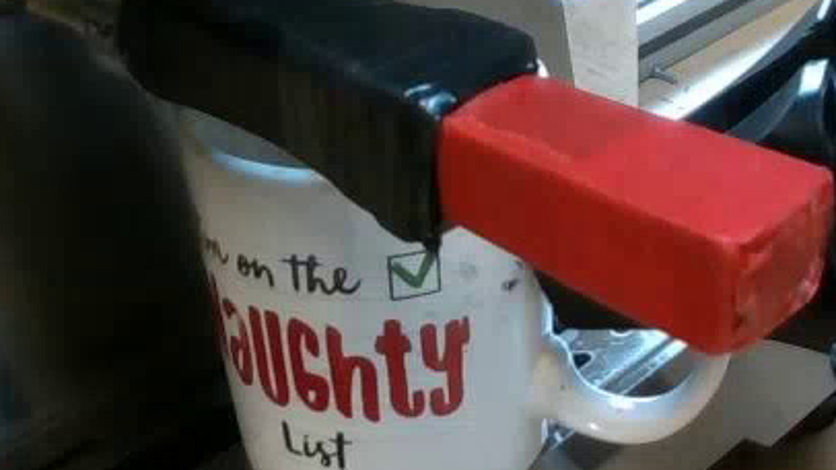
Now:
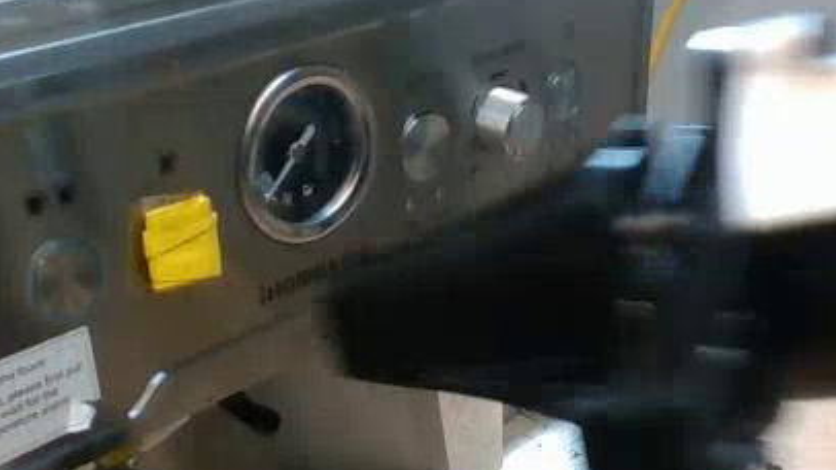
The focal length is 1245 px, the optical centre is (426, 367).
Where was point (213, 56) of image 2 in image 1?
out of view
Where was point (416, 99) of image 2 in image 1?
out of view
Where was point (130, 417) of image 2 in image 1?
out of view
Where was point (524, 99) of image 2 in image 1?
out of view
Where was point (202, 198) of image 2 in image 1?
out of view
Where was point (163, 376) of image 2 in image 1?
out of view
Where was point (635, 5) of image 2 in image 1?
out of view
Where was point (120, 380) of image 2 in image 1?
out of view
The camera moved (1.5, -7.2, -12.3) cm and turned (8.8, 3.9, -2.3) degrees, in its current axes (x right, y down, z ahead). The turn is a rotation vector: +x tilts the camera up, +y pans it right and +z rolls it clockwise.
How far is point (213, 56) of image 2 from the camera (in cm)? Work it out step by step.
Same point in image 1: out of view, so can't triangulate
Estimated depth ≈ 28.6 cm
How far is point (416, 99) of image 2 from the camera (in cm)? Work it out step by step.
Same point in image 1: out of view, so can't triangulate
Estimated depth ≈ 34.0 cm
